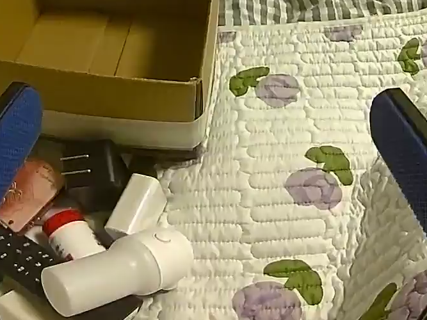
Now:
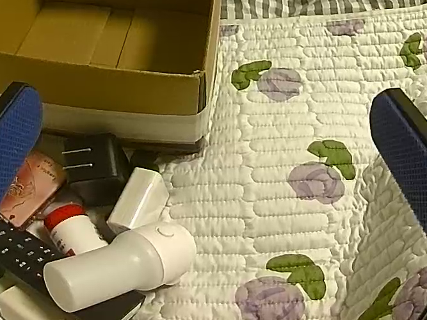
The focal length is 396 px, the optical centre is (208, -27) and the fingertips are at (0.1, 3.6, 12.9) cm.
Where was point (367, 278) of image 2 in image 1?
[364, 283]
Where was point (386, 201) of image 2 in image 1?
[383, 207]
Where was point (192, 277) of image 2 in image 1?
[189, 283]
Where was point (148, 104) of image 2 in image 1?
[146, 110]
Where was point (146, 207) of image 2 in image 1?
[144, 212]
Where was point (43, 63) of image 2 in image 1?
[41, 70]
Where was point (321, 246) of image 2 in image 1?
[318, 252]
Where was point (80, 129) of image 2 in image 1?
[79, 135]
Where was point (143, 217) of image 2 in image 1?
[140, 222]
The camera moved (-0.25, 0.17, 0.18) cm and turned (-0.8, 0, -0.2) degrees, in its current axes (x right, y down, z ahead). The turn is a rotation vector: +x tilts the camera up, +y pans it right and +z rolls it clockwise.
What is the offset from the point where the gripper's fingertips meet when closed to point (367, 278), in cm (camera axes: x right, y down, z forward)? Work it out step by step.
Match in image 1: (364, 283)
Lens distortion: too large to triangulate
Estimated depth ≈ 19.5 cm
Right of the camera ≈ 11.0 cm
Down from the camera ≈ 21.1 cm
Offset = (right, down, depth) − fingertips = (11.0, 21.1, 19.5) − (0.1, 3.6, 12.9) = (10.9, 17.5, 6.6) cm
Would the fingertips close on that exact spot? no
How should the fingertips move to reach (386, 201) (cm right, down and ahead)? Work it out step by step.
Match in image 1: (383, 207)
Lens distortion: too large to triangulate
Estimated depth ≈ 24.4 cm
Right of the camera ≈ 13.7 cm
Down from the camera ≈ 17.6 cm
Offset = (right, down, depth) − fingertips = (13.7, 17.6, 24.4) − (0.1, 3.6, 12.9) = (13.6, 14.0, 11.5) cm
Would the fingertips close on that exact spot? no
